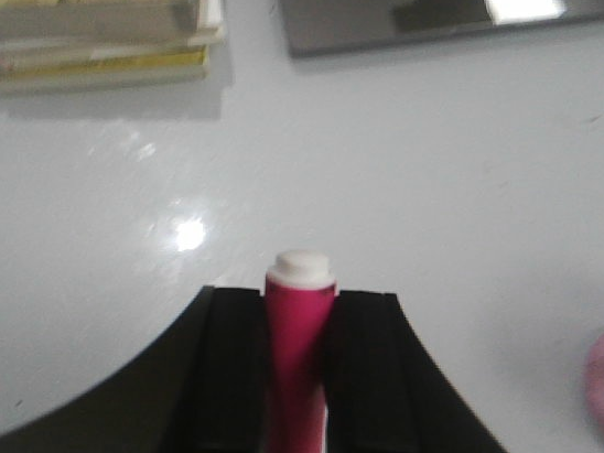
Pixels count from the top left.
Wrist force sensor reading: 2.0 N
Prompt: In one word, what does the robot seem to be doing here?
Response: Grasping

Prompt: Judging from the image, how far is the smooth magenta marker located at (295, 377) from the spot at pixel (224, 381), in mm?
Response: 27 mm.

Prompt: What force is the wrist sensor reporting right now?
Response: The wrist force sensor reads 2.0 N.

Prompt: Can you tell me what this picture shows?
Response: A dark gripper is around a slim magenta object with a white end, above a pale, shiny surface with a few other items near the edges.

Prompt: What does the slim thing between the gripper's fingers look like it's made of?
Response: Probably plastic

